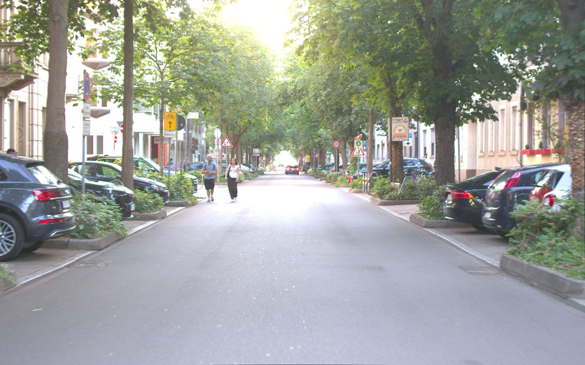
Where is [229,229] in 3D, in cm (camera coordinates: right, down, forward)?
(-147, 121, 2529)

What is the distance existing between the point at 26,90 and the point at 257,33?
32.8 m

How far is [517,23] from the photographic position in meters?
14.5

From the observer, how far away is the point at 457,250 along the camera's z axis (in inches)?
779

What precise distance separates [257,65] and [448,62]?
41463 mm

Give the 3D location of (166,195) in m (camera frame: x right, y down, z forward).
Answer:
(-3.90, 0.52, 32.77)

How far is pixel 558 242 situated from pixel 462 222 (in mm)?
7122

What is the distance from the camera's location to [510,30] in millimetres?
14049

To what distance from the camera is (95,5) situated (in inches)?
981

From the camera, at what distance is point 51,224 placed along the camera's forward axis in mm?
15942

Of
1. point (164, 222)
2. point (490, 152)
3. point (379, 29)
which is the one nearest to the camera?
point (379, 29)

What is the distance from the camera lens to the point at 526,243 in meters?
15.3

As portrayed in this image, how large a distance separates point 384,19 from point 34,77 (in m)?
15.4

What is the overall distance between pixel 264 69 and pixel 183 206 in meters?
33.9

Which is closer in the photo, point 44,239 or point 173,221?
point 44,239

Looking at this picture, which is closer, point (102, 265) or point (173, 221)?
point (102, 265)

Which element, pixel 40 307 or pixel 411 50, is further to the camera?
pixel 411 50

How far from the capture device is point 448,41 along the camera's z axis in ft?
78.6

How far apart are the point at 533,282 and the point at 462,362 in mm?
5506

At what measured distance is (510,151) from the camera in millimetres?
46572

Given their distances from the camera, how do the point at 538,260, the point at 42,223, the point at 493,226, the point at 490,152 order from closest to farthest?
the point at 538,260, the point at 42,223, the point at 493,226, the point at 490,152

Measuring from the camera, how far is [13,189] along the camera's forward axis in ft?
52.2

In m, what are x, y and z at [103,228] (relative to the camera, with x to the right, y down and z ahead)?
(-3.64, 0.96, 20.37)
